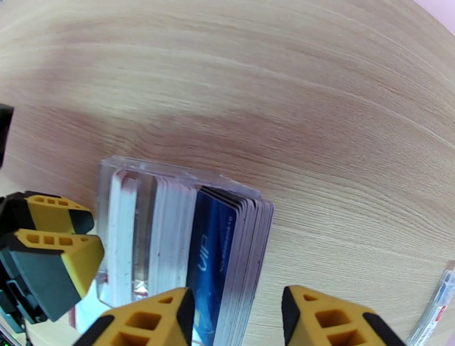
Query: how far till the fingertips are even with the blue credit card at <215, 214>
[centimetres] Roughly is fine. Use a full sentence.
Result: Along the tool axis, the blue credit card at <215, 214> sits beyond the tool tip by 3 cm.
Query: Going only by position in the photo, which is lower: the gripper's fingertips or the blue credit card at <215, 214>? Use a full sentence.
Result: The gripper's fingertips are lower in the photo.
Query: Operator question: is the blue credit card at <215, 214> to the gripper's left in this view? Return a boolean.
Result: true
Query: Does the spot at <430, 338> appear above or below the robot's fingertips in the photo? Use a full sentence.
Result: In the photo, the spot at <430, 338> is below the robot's fingertips.
